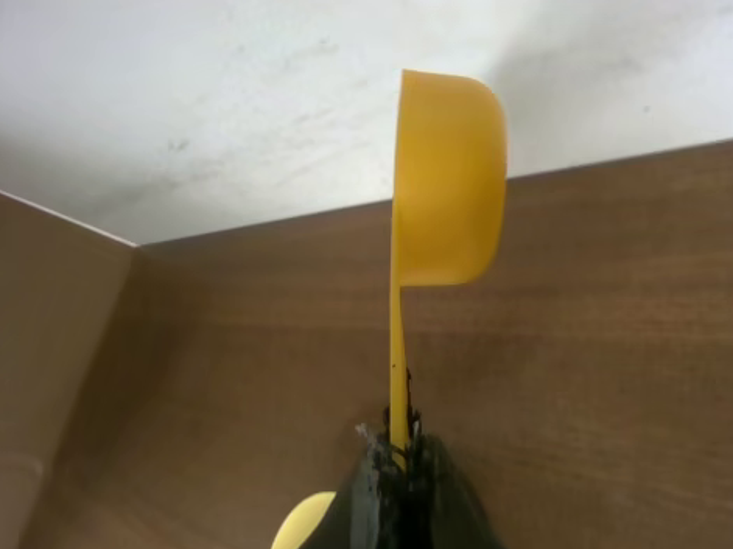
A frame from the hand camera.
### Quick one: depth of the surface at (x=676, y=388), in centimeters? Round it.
roughly 30 centimeters

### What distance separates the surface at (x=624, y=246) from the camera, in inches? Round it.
roughly 14 inches

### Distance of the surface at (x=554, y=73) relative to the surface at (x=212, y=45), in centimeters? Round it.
roughly 26 centimeters

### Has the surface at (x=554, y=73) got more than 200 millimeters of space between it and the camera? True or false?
true

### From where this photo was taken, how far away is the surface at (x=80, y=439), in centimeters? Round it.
roughly 88 centimeters

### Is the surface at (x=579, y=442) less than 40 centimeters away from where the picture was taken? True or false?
true

